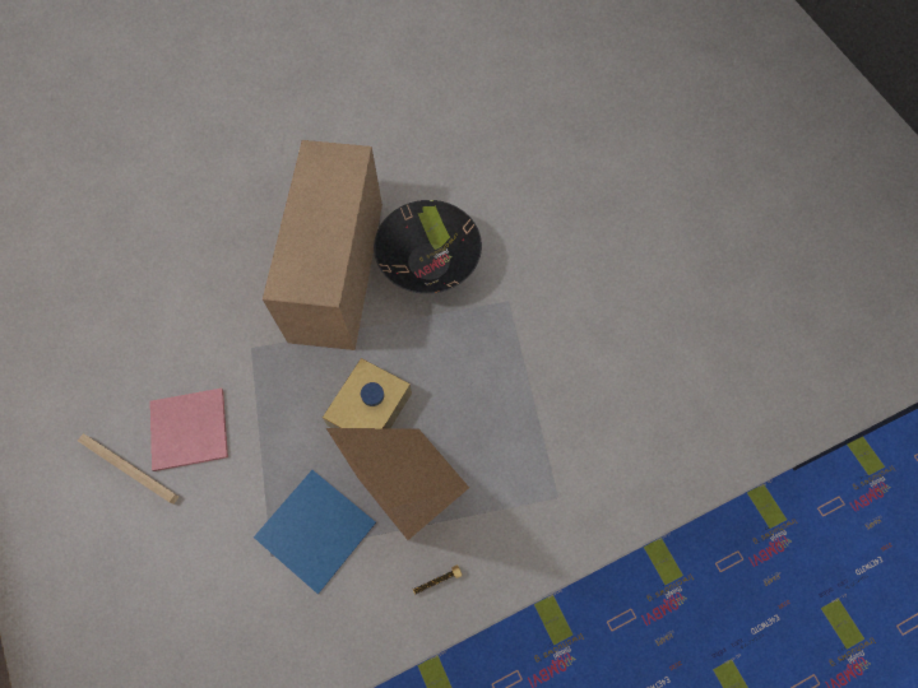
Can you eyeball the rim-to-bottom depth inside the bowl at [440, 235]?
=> 37 mm.
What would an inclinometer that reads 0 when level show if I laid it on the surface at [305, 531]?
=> 0 deg.
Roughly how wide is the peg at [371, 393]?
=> 25 mm.
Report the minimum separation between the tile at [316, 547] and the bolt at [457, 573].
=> 72 mm.
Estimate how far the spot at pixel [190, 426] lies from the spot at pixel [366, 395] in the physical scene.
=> 200 mm.
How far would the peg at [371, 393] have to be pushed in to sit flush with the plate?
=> 8 mm.
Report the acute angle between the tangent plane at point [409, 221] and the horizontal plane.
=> 46 deg.
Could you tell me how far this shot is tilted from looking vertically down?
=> 23 deg.
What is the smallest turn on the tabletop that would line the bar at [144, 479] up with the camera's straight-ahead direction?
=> 59 deg.
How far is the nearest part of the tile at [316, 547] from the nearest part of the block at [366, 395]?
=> 49 mm.
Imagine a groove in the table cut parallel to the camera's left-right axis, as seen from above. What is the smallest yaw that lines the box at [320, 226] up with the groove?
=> 83 deg.
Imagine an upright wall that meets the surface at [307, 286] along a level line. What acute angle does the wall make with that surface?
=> 90 deg.
